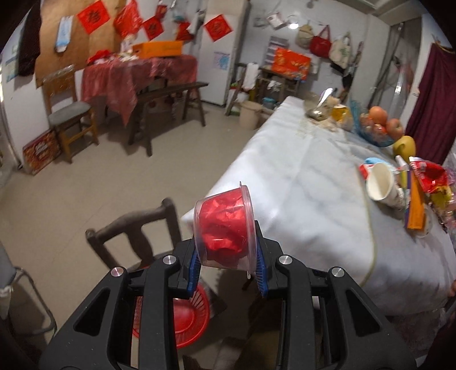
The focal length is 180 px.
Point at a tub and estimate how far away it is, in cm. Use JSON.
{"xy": [224, 227], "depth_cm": 8.8}
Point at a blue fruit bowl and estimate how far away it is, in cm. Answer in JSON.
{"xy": [376, 136], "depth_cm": 47.6}
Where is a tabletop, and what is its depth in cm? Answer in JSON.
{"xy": [299, 176], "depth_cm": 23.7}
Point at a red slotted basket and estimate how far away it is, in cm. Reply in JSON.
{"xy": [185, 318], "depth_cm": 38.3}
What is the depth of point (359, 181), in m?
0.271
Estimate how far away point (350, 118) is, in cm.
50.3
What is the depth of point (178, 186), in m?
1.171
